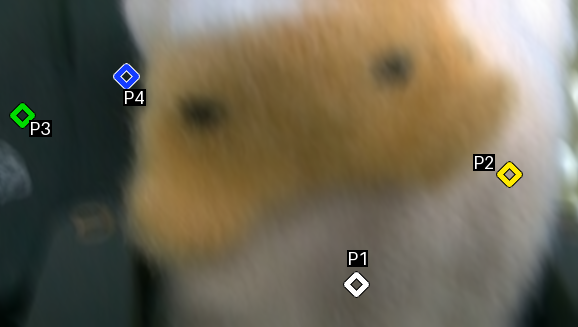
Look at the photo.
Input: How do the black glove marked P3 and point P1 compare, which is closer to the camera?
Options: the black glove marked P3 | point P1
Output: point P1
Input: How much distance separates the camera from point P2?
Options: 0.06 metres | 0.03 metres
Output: 0.06 metres
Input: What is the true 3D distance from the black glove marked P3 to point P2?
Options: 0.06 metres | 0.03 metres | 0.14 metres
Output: 0.14 metres
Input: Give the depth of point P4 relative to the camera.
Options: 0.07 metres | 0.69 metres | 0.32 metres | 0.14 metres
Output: 0.14 metres
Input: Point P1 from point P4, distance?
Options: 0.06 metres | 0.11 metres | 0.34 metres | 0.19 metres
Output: 0.11 metres
